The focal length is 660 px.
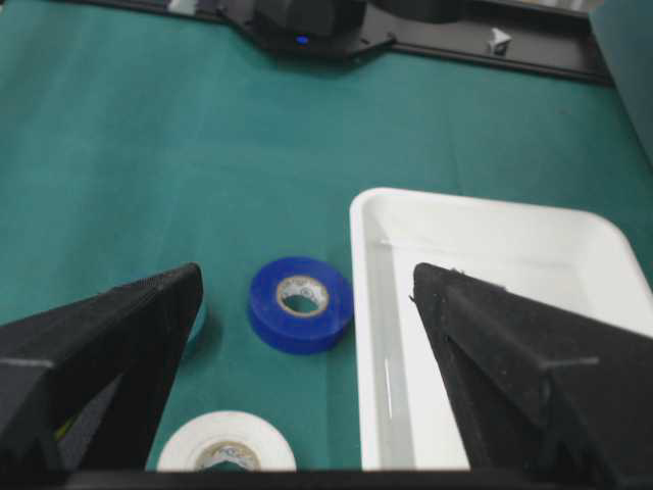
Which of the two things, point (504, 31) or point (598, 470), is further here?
point (504, 31)

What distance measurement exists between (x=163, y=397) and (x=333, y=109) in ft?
1.737

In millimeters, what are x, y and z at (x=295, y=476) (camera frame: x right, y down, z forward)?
(-3, 25, 76)

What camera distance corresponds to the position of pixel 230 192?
52.7cm

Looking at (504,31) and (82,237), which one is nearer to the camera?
(82,237)

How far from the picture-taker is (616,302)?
485 millimetres

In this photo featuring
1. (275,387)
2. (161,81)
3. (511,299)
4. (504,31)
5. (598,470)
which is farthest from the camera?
(504,31)

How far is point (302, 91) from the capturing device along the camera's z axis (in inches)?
25.47

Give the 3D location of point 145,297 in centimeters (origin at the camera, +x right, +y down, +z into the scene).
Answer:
(-3.3, 0.8, 12.1)

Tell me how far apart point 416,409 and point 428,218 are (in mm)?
153

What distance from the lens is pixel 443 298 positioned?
0.436 feet

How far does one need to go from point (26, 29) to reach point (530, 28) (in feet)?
1.919

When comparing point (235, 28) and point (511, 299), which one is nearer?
point (511, 299)

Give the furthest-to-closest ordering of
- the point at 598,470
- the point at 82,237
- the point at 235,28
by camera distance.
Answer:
the point at 235,28, the point at 82,237, the point at 598,470

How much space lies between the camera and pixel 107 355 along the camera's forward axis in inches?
4.02

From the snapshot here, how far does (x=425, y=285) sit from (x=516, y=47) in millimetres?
718

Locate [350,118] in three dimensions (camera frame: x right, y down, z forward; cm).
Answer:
(2.5, -12.8, 62.7)

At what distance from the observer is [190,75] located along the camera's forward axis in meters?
0.632

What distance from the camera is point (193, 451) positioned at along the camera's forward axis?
0.358 m

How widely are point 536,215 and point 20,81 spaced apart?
451 millimetres

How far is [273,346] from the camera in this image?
0.431 meters

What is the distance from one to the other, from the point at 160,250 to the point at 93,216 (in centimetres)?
5.9

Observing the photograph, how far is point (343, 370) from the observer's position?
16.90 inches
